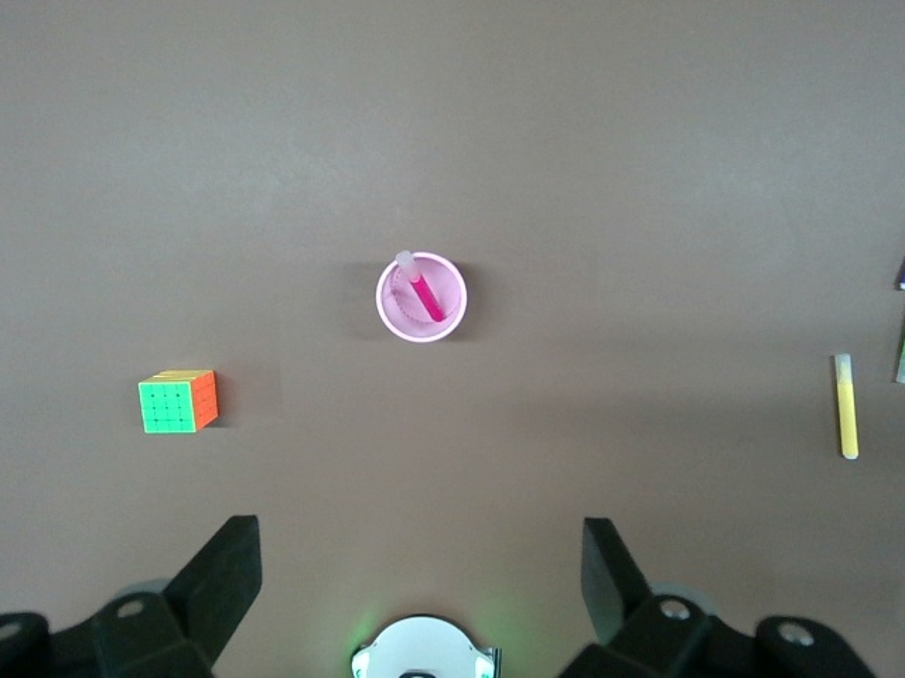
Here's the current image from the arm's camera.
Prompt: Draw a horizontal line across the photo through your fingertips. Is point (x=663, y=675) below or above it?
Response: below

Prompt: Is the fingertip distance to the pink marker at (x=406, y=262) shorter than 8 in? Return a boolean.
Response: false

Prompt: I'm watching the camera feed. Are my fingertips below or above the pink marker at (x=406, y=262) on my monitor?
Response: below

